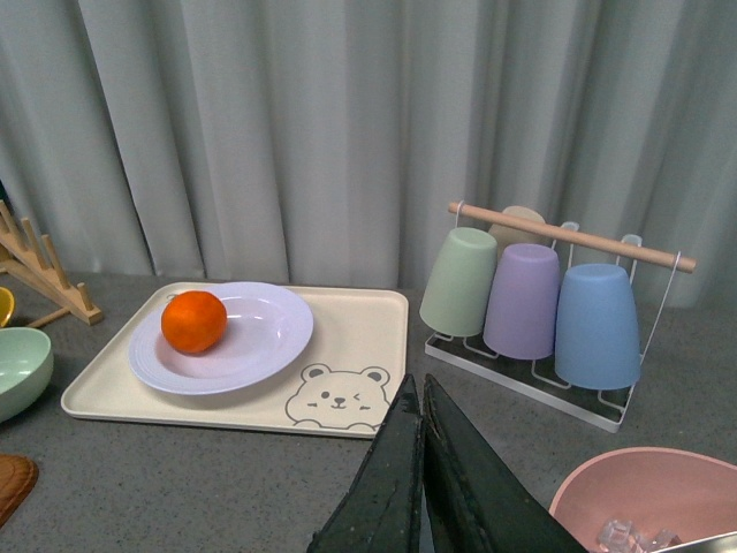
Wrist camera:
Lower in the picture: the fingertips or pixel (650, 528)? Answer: pixel (650, 528)
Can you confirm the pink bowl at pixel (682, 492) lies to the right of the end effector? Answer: yep
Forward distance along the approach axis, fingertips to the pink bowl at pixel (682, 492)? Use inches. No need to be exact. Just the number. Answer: 5
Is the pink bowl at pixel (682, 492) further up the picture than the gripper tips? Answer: nope
